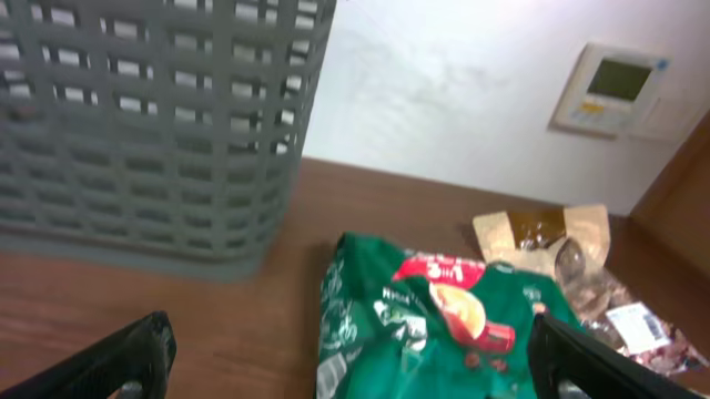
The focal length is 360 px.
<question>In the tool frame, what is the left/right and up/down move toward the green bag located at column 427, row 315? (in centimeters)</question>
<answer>5.4 cm right and 11.4 cm down.</answer>
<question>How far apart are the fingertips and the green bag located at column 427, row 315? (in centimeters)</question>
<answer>Around 18.1 cm.</answer>
